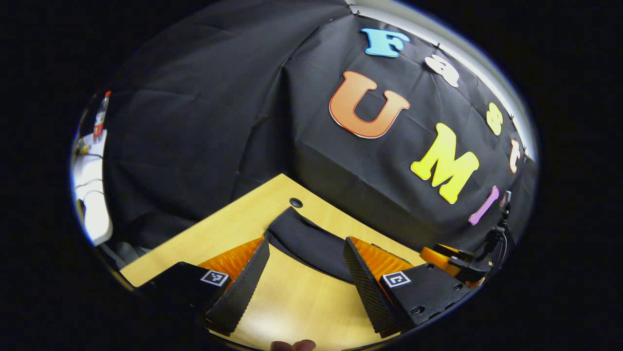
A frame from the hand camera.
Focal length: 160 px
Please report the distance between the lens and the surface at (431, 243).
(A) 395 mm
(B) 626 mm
B
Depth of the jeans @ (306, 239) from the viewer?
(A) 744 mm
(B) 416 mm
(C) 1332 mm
B
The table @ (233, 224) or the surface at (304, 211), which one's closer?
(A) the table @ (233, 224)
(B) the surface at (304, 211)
A
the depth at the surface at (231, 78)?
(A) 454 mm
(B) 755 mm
A
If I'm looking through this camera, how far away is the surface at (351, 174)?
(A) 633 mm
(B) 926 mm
A
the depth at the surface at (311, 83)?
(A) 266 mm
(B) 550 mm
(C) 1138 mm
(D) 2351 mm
B
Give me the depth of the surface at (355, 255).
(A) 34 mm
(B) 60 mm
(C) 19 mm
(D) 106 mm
D
